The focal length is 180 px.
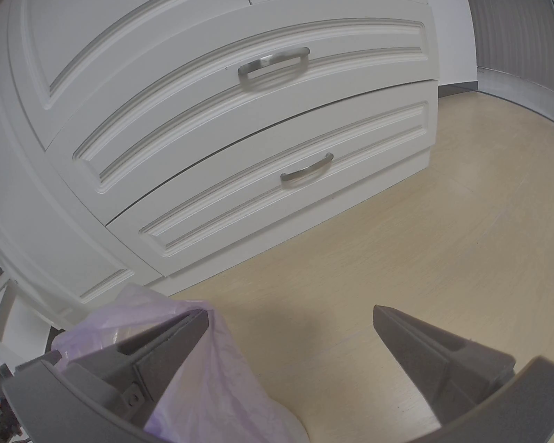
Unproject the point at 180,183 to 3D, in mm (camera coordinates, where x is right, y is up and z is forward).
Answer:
(-159, 62, 274)

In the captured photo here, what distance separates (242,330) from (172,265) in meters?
0.208

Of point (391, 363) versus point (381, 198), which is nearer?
point (391, 363)

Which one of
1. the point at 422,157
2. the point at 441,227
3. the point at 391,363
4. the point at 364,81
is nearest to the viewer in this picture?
the point at 391,363

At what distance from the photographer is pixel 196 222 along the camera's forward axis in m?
0.326

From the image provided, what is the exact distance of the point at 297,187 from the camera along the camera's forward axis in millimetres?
346

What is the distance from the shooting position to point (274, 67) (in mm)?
205

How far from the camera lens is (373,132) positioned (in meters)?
0.310

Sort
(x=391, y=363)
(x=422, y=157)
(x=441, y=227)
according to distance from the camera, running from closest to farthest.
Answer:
(x=391, y=363) → (x=441, y=227) → (x=422, y=157)

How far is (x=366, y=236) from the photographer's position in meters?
0.366

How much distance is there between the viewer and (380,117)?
0.296 metres

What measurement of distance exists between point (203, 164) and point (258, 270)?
0.258 meters

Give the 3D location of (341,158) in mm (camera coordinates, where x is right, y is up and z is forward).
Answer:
(127, 124, 332)

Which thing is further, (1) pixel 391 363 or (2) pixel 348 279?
(2) pixel 348 279

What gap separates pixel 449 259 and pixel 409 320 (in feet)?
1.075

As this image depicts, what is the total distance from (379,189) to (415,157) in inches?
5.59

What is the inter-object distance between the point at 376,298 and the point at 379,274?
0.049m

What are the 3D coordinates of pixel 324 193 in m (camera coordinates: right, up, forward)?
(0.100, 0.060, 0.369)

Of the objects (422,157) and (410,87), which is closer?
(410,87)

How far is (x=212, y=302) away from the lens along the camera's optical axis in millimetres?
387

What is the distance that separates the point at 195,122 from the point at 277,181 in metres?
0.169

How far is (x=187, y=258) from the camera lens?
0.370 m

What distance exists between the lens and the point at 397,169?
0.401m
